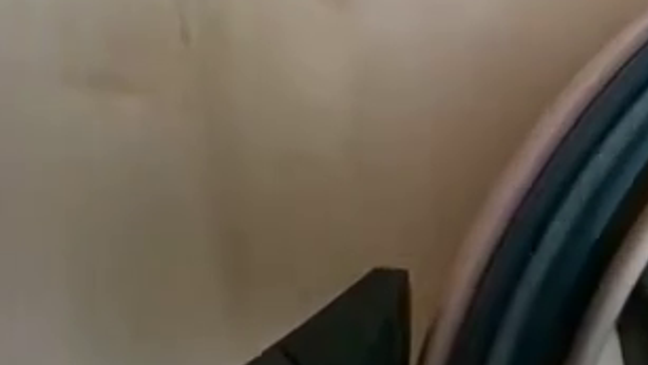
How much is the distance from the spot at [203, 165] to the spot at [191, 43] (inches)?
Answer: 0.7 inches.
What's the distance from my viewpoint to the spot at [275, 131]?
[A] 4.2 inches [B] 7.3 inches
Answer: [A] 4.2 inches
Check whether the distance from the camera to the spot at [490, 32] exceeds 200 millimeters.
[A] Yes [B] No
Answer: [B] No
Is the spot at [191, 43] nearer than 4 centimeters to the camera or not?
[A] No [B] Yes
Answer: [A] No
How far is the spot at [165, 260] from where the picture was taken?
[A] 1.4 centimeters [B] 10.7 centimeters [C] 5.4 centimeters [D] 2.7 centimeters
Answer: [B] 10.7 centimeters
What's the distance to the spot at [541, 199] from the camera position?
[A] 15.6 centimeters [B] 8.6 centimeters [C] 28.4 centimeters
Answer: [B] 8.6 centimeters
